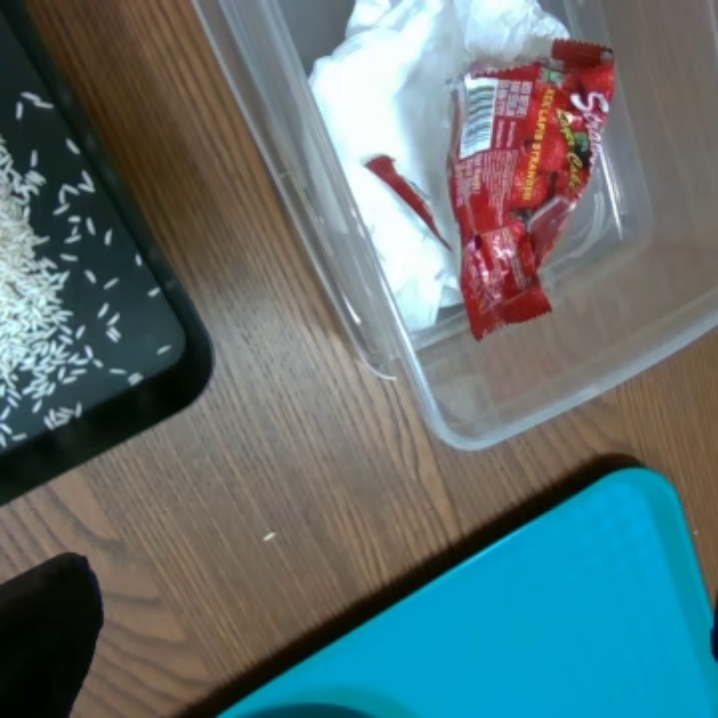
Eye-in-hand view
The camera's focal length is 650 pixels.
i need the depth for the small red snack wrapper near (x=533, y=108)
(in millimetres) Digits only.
267

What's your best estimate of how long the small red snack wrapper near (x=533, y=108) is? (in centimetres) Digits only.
11.2

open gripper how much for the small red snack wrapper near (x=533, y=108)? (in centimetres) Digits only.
6.0

